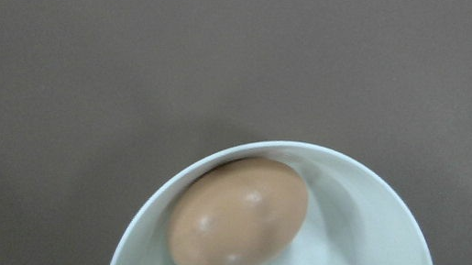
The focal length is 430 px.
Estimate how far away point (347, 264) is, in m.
0.18
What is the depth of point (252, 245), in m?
0.15
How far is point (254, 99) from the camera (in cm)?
20.0
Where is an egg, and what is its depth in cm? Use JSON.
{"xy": [241, 213], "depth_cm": 15.2}
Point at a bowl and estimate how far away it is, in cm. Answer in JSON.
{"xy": [356, 254], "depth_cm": 18.0}
